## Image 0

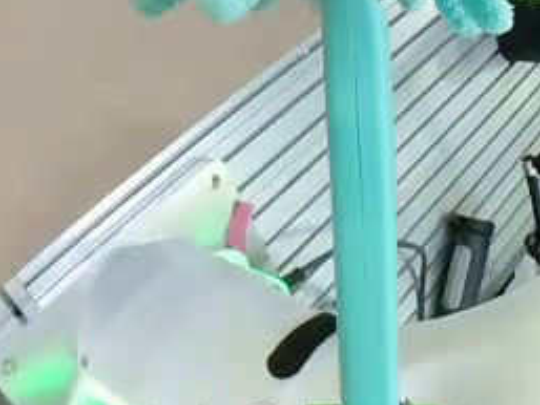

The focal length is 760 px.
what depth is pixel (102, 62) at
37.6 centimetres
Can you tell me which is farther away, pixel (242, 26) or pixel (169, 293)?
pixel (169, 293)
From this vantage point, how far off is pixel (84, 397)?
53.4 centimetres
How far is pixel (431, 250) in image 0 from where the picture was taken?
85.0 centimetres
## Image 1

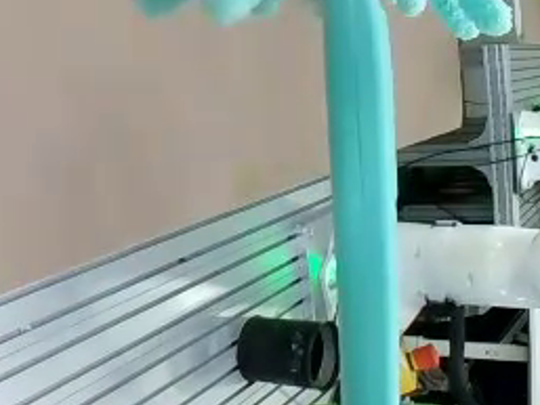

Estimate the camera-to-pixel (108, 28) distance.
51.9 centimetres
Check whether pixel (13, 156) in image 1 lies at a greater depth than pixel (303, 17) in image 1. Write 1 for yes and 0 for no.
0
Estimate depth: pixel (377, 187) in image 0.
11.6 centimetres
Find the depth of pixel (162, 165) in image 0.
58.7 centimetres
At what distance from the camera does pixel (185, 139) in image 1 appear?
59.3 centimetres
